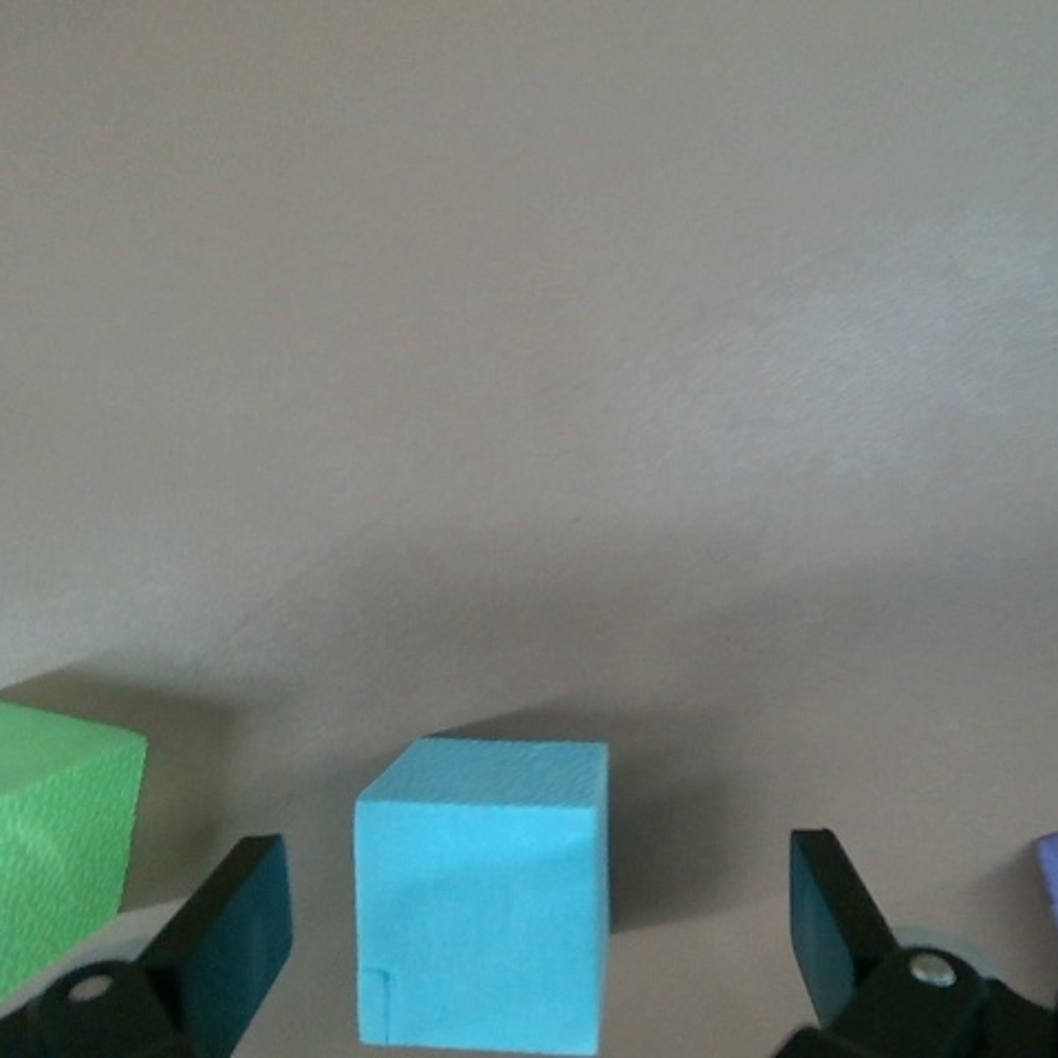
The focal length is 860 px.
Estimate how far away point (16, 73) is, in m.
0.272
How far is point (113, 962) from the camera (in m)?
0.109
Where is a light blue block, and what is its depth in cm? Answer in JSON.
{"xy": [483, 836], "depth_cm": 20.6}
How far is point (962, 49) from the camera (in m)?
0.249
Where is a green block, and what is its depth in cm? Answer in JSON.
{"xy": [12, 803], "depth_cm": 22.2}
